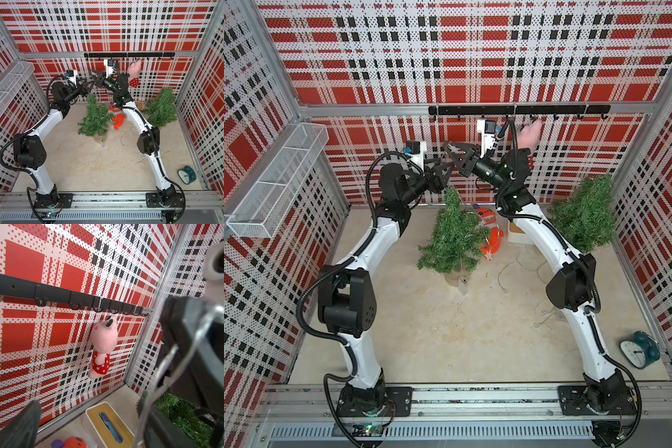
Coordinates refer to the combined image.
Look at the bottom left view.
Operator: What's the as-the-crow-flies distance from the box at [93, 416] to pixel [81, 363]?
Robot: 19.2 centimeters
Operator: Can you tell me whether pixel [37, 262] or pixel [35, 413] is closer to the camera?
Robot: pixel [35, 413]
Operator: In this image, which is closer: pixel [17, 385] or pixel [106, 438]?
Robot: pixel [17, 385]
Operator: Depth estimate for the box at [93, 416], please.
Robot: 47.8 centimeters
